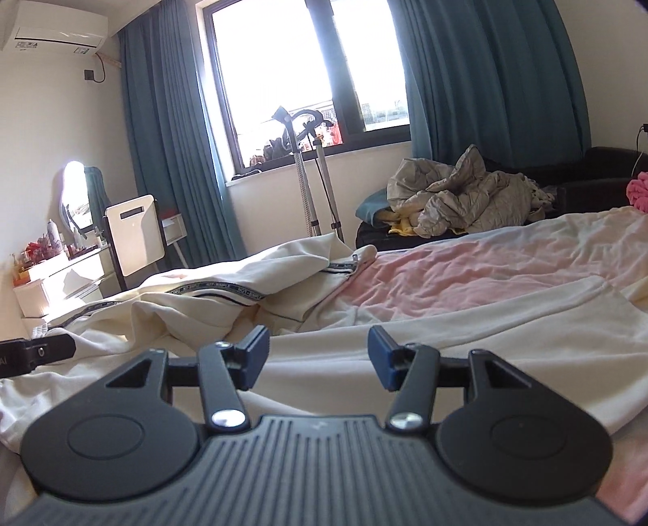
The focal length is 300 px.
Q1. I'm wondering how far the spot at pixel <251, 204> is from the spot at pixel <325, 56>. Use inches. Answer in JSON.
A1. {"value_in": 41.9}

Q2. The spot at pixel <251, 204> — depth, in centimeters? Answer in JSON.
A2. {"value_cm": 184.5}

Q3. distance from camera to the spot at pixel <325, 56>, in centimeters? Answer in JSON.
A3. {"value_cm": 155.9}

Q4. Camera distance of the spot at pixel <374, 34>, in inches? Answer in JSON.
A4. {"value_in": 57.7}

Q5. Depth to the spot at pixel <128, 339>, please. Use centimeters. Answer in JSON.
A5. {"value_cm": 40.9}

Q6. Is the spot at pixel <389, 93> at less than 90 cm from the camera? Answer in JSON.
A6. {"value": false}

